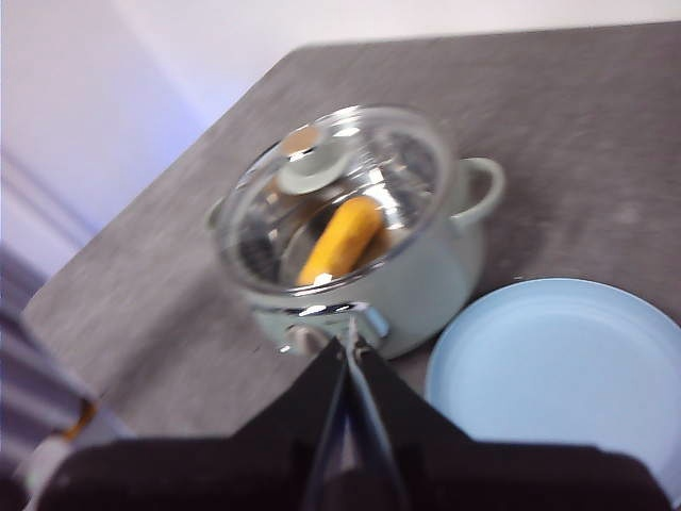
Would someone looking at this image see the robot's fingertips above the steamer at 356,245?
No.
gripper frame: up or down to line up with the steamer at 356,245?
Move the gripper down.
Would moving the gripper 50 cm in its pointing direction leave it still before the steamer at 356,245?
no
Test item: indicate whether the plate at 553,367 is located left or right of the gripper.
Right, that's it.
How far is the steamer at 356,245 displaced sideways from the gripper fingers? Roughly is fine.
That's 1 cm right.
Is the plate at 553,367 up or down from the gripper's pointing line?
Go down.
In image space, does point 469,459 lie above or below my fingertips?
In the photo, point 469,459 is below the fingertips.
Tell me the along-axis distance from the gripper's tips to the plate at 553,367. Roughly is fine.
Close to 22 cm.
